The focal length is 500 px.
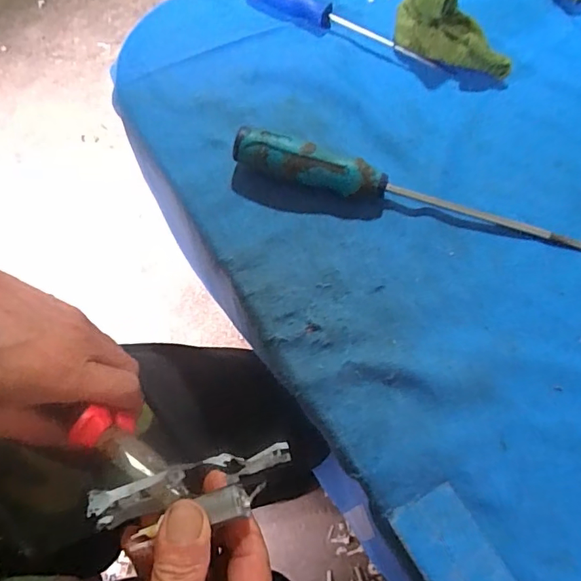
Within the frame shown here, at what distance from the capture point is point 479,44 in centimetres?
38.7

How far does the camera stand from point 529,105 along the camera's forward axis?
399mm

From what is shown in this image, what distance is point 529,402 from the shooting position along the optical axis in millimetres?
308

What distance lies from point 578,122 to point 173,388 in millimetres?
397

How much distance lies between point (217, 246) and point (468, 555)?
0.782 ft

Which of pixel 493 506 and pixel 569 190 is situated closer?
pixel 493 506

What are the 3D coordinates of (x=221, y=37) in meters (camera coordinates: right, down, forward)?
(-0.058, -0.211, 0.414)

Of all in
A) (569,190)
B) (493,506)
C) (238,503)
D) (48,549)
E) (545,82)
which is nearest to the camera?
(238,503)

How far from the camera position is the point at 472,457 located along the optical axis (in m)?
0.293

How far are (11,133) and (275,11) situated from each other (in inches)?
37.80

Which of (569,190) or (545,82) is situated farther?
(545,82)

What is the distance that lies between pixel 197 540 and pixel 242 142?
24.4cm

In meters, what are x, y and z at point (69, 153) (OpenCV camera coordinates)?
(-0.513, -0.318, 1.140)

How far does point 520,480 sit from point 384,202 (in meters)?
0.195

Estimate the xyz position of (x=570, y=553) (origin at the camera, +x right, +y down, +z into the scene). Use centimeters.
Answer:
(15.4, 14.5, 27.7)

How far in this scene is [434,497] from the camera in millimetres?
285

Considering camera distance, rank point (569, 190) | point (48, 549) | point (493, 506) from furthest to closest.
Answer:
1. point (569, 190)
2. point (48, 549)
3. point (493, 506)

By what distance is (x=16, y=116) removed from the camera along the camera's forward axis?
1.162m

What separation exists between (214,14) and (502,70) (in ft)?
0.797

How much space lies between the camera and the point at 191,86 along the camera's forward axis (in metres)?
0.393

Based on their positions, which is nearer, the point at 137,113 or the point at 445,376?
the point at 445,376

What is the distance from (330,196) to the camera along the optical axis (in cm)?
34.9

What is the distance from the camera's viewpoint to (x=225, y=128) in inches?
14.95
